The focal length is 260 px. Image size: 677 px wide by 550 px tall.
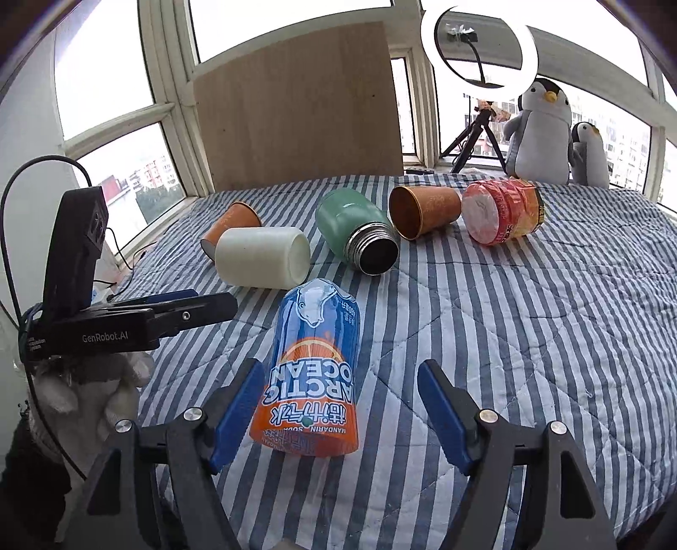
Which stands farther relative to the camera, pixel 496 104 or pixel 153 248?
pixel 153 248

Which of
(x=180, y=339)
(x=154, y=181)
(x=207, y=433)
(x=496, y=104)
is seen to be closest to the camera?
(x=207, y=433)

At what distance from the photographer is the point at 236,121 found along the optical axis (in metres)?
0.552

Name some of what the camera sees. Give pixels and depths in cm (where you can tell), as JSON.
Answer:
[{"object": "pale glove", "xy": [85, 389]}, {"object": "ring light", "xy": [478, 51]}, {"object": "red-and-orange jar", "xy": [502, 212], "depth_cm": 24.8}, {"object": "blue-and-orange Arctic Ocean cup", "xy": [315, 372], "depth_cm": 12.2}, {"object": "white cylinder cup", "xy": [262, 262], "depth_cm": 26.7}, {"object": "wooden board", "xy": [296, 114], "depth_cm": 51.8}]

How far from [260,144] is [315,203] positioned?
0.964ft

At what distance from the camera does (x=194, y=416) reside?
2.68 inches

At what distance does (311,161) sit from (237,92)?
300 mm

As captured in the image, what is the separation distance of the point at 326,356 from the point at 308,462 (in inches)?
3.55

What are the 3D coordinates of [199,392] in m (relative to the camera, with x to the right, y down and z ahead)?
(-0.132, 0.094, 0.209)

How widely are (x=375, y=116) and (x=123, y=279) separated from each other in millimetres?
675

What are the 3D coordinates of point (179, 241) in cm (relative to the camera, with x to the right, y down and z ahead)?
(-35.6, -11.6, 49.3)

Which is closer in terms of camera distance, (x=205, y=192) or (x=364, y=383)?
(x=364, y=383)

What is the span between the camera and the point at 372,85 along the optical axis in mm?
439

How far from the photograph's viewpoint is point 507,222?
25.3 cm

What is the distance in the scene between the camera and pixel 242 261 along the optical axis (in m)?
0.272

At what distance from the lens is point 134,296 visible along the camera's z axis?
0.362 metres

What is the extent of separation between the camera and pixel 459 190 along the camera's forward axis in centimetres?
43.9

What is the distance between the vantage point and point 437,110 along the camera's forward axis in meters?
0.505
